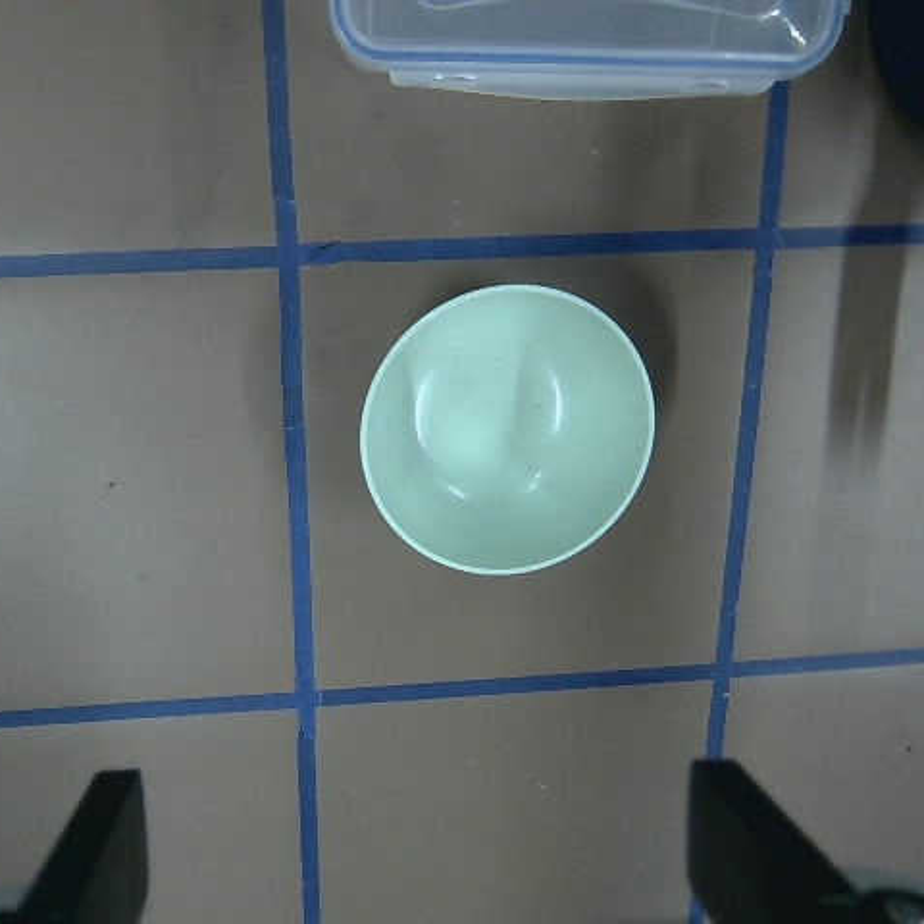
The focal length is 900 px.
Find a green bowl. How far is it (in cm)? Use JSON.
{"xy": [509, 405], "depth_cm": 45.3}
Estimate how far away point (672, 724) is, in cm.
52.0
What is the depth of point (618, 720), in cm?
51.6
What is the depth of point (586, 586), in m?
0.490
